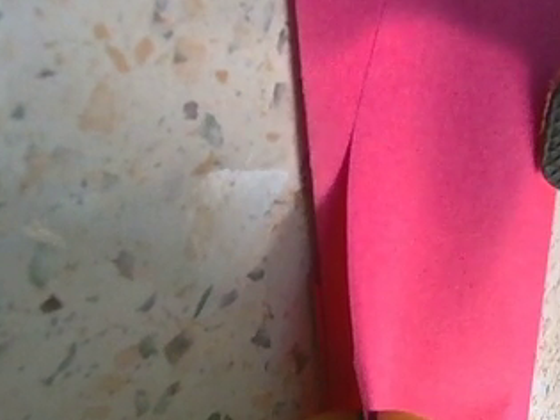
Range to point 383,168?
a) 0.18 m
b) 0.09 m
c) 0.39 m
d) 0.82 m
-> b
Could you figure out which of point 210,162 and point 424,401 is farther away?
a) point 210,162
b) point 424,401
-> b
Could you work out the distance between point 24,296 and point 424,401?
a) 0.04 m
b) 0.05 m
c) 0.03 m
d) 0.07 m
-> d
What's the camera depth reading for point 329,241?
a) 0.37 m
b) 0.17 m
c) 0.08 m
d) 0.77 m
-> c
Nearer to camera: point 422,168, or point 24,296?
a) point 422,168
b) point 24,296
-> b
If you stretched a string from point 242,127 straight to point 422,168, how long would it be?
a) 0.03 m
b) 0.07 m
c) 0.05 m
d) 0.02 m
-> a
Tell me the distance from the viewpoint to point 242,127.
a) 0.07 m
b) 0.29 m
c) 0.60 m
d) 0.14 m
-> a
